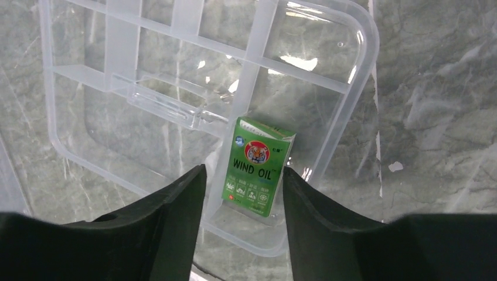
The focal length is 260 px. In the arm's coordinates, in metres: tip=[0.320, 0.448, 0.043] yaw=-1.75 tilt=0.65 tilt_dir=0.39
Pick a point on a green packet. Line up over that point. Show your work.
Green packet: pixel (261, 144)
Spot straight below the gripper: (247, 166)
Offset right in the picture ≈ 0.008 m
Offset up in the picture ≈ 0.016 m
Picture right, in the arm's axes = (cos(yaw), sin(yaw)) = (cos(-1.75), sin(-1.75)) = (-0.178, -0.984)
Picture up, in the arm's axes = (-sin(yaw), cos(yaw)) = (0.984, -0.178)
Move = offset right * picture right + offset up * picture up = 0.008 * (-0.178, -0.984) + 0.016 * (0.984, -0.178) = (0.014, -0.011) m
New position = tip + move = (0.320, 0.448) + (0.014, -0.011) = (0.334, 0.437) m
Length of the move = sqrt(0.014^2 + (-0.011)^2) = 0.018 m
Already lined up (within 0.02 m)? 0.018 < 0.02, so yes
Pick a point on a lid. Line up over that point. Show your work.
Lid: pixel (163, 67)
Spot straight below the gripper: (247, 166)
Offset right in the picture ≈ -0.072 m
Offset up in the picture ≈ 0.056 m
Picture right, in the arm's axes = (cos(yaw), sin(yaw)) = (cos(-1.75), sin(-1.75)) = (-0.178, -0.984)
Picture up, in the arm's axes = (-sin(yaw), cos(yaw)) = (0.984, -0.178)
Move = offset right * picture right + offset up * picture up = -0.072 * (-0.178, -0.984) + 0.056 * (0.984, -0.178) = (0.068, 0.061) m
New position = tip + move = (0.320, 0.448) + (0.068, 0.061) = (0.388, 0.509) m
Length of the move = sqrt(0.068^2 + 0.061^2) = 0.091 m
Already lined up (within 0.02 m)? 0.091 >= 0.02, so no
